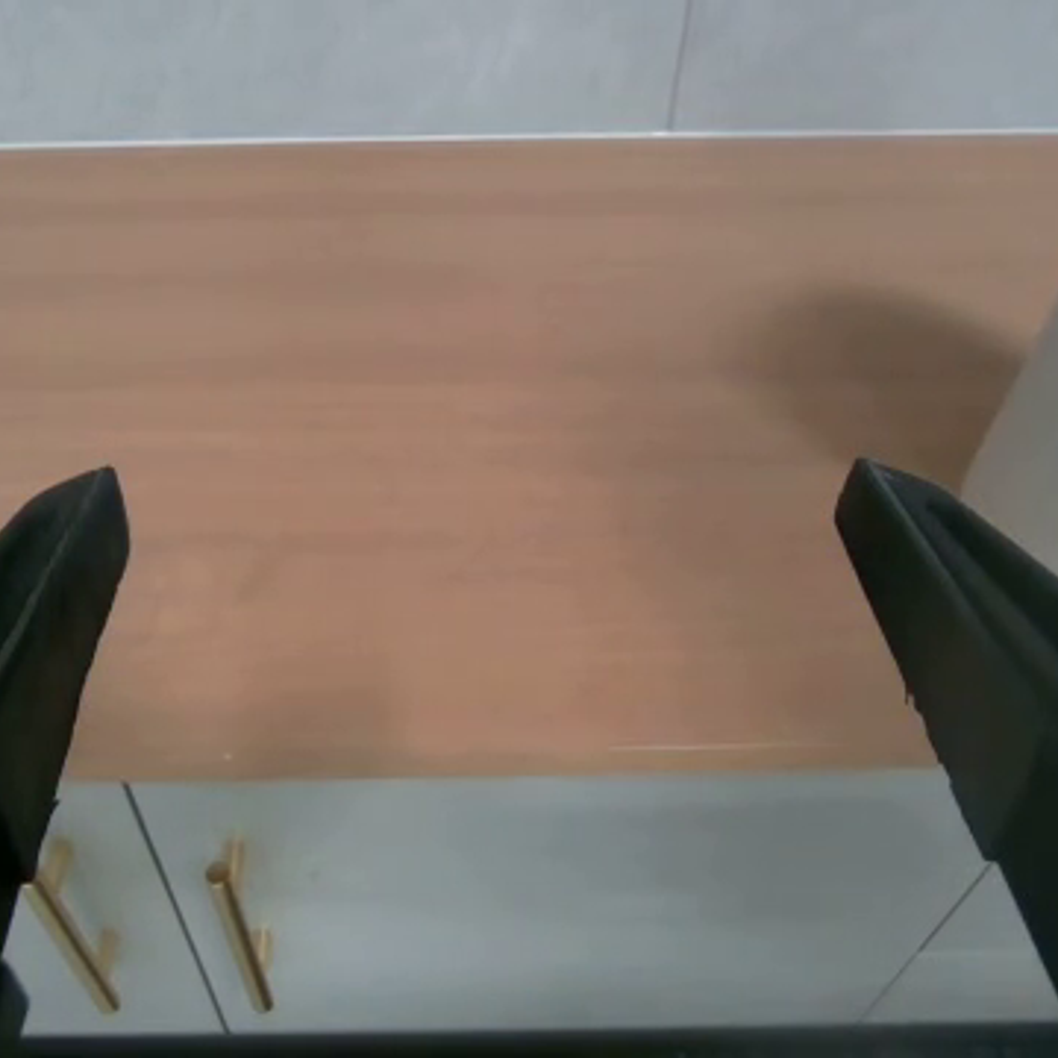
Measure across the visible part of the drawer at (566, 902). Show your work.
Actual size ~ 40.8 cm
Opposite edges: (179, 909), (958, 896)
Size in pixels = sqrt((958 - 179)**2 + (909 - 896)**2) = 779 px
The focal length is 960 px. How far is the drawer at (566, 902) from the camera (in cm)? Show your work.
Depth = focal length * actual size / size in pixels = 960 * 40.8 / 779 = 50.3 cm
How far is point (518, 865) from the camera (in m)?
0.45
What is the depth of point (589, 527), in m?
0.46
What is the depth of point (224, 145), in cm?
80.7
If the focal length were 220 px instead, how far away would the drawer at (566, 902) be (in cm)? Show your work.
Depth = focal length * actual size / size in pixels = 220 * 40.8 / 779 = 11.5 cm
